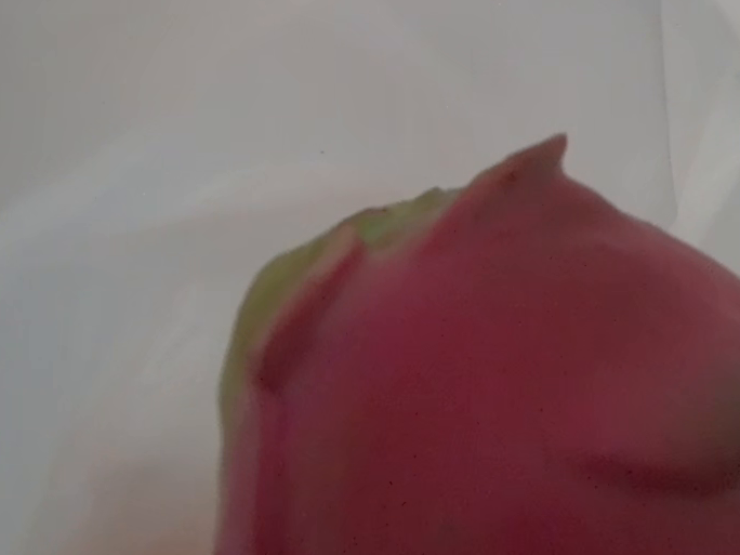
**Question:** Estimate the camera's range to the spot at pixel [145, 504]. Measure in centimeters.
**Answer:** I'd say 24 centimeters.

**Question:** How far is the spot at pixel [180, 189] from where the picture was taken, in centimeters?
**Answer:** The camera is 23 centimeters from the spot at pixel [180, 189].

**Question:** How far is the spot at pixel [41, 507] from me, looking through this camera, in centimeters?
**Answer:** It's about 24 centimeters away.

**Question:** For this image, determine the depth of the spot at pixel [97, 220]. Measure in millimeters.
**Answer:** The camera is 233 millimeters from the spot at pixel [97, 220].

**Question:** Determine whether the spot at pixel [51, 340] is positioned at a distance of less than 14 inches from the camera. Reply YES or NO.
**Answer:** YES

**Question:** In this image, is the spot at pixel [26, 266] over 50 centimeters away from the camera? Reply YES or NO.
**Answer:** NO

